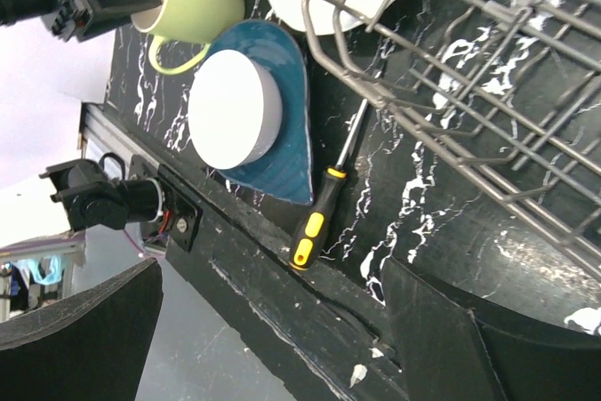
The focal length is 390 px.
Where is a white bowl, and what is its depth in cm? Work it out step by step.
Pixel: (234, 98)
Edge pixels: (235, 51), (235, 166)
Span in the image = 166 - 51 = 115 px
Real span ≈ 10.5 cm
Depth = focal length × real span / span in the image = 390 × 10.5 / 115 = 35.6 cm
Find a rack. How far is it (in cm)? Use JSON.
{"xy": [537, 161], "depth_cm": 24.0}
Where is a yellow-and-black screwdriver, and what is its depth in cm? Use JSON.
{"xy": [309, 236], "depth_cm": 35.2}
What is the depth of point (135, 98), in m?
0.615
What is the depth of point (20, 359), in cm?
6.6
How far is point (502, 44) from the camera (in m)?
0.249
